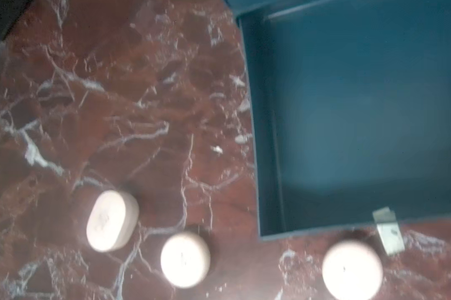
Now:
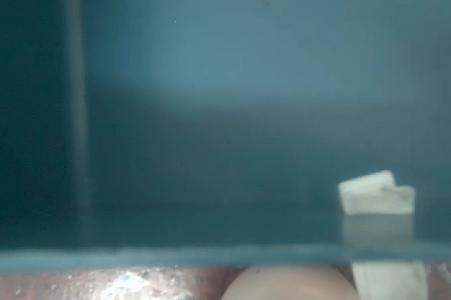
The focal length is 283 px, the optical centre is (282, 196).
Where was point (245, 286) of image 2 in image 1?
[333, 249]
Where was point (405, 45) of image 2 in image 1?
[389, 156]
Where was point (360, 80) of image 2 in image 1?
[372, 171]
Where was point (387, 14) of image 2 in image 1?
[381, 145]
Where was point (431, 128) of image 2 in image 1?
[404, 186]
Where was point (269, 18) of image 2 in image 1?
[335, 153]
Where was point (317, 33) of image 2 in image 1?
[353, 156]
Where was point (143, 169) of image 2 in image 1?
[293, 211]
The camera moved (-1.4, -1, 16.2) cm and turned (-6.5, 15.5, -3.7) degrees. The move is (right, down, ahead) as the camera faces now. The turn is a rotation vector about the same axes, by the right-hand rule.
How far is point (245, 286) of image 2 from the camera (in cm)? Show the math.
Same point in image 1: (333, 249)
Lens distortion: small, but non-square pixels can throw off triangulation
Estimated depth ≈ 8.4 cm
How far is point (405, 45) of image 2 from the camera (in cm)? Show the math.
Same point in image 1: (389, 156)
Lens distortion: small, but non-square pixels can throw off triangulation
Estimated depth ≈ 9.5 cm
